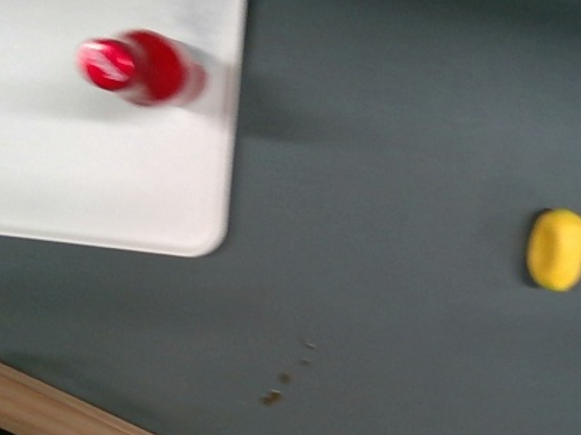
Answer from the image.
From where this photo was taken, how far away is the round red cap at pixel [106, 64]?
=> 312mm
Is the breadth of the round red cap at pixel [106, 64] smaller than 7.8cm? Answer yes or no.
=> Yes
